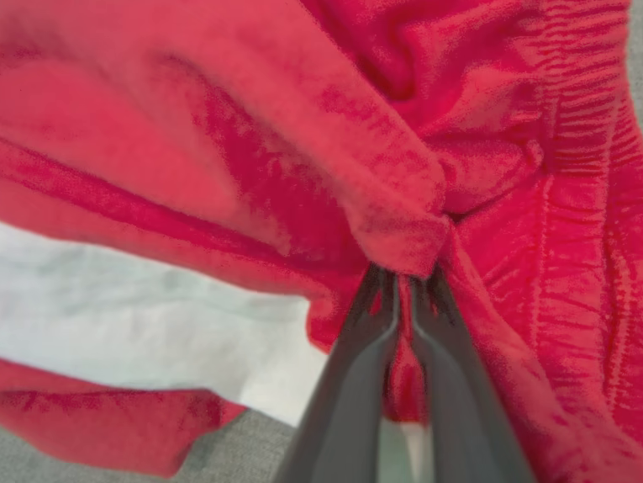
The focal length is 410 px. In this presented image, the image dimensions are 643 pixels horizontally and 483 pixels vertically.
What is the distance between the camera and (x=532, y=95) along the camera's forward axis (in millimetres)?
85

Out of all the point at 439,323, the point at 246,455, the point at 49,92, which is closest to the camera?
the point at 439,323

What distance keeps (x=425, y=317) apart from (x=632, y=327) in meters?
0.06

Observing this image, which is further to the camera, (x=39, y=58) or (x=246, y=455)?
(x=246, y=455)

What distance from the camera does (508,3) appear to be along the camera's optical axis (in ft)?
0.25

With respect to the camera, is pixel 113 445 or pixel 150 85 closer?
pixel 150 85

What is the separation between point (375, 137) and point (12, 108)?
8.2cm

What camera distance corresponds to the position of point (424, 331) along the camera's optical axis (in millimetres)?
76

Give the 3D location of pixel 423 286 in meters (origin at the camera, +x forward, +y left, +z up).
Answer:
(0.089, -0.023, -0.010)

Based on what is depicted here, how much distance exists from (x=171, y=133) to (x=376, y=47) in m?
0.04

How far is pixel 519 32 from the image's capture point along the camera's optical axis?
79 millimetres

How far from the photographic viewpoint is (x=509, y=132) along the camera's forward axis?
9.2 cm

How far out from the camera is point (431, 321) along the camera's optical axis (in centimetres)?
7.9

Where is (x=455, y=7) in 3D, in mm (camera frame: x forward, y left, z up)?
(78, -27, 47)

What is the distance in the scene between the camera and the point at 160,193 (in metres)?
0.09

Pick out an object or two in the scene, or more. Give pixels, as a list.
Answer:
- broad white band [65,287]
- gathered elastic waistband [577,204]

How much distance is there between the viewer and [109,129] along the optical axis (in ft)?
0.31
